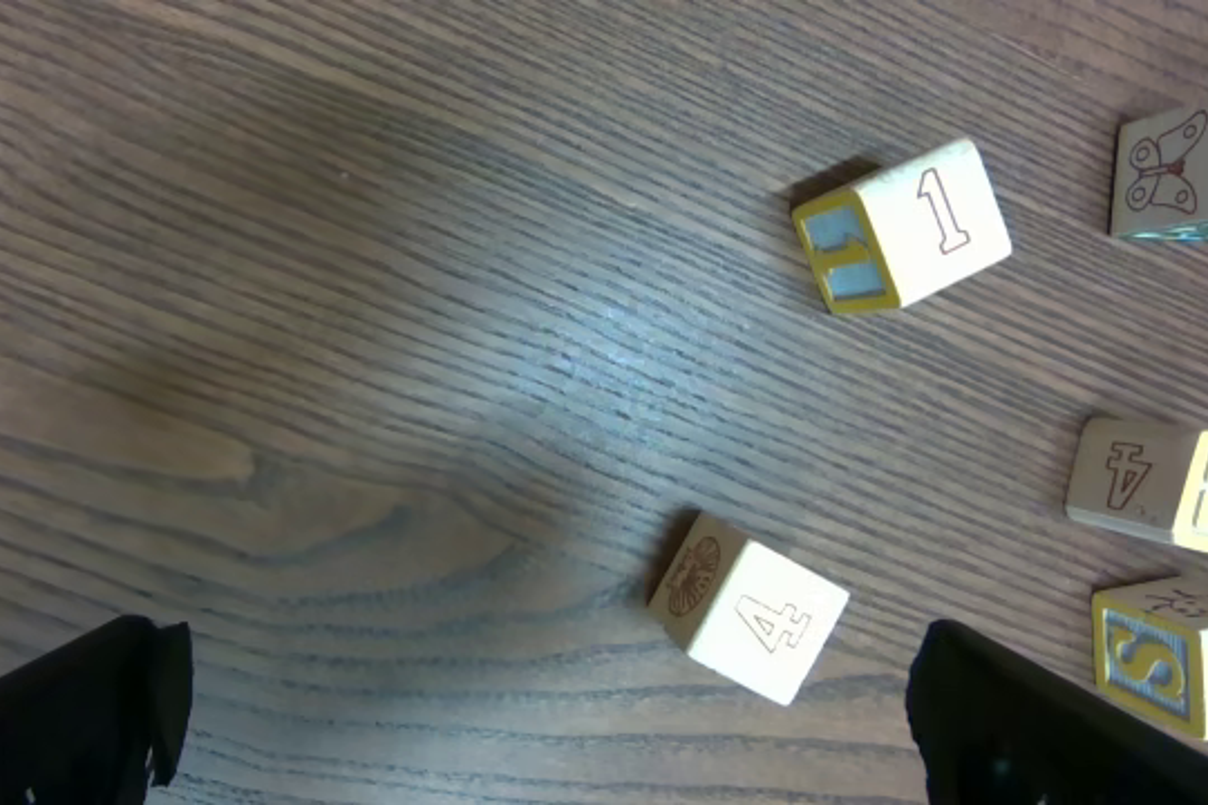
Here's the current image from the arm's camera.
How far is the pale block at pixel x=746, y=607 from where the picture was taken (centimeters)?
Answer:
Roughly 16 centimeters from the viewpoint.
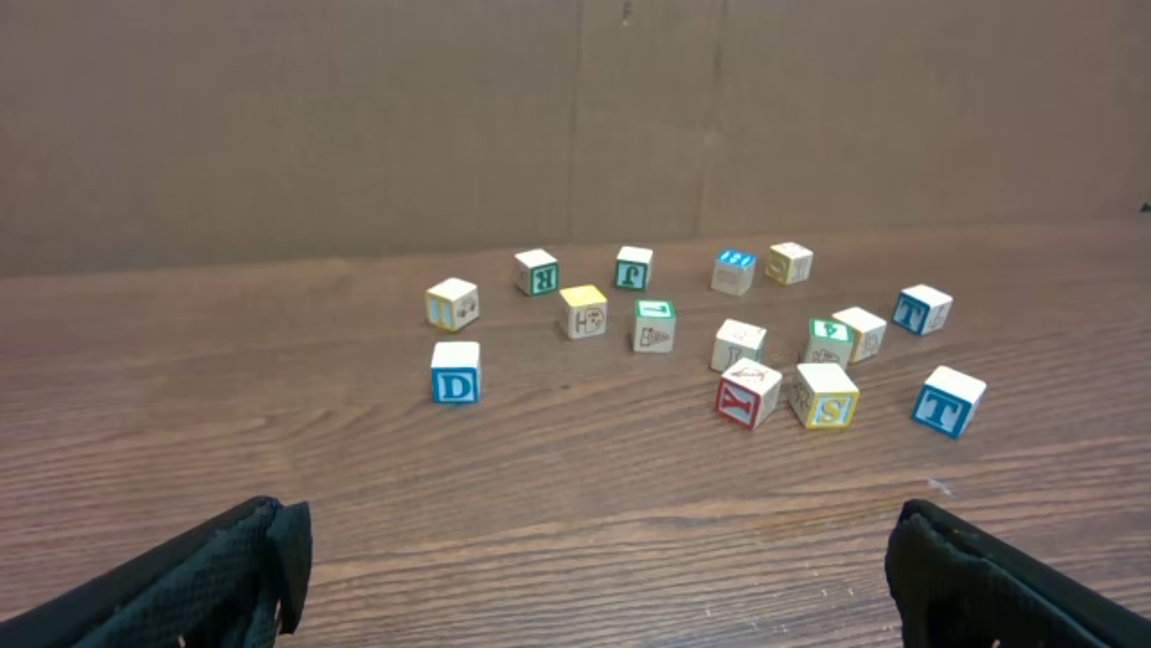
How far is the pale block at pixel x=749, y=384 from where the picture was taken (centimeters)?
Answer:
Roughly 37 centimeters from the viewpoint.
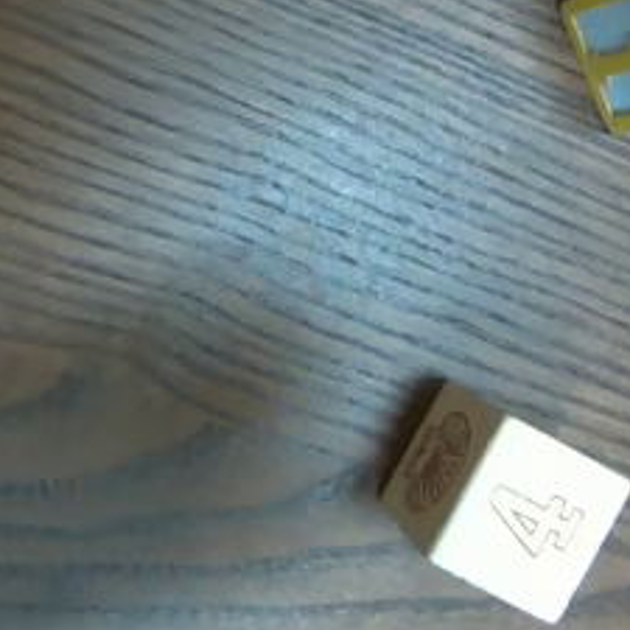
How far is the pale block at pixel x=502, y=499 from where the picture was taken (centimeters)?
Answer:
Roughly 16 centimeters from the viewpoint.
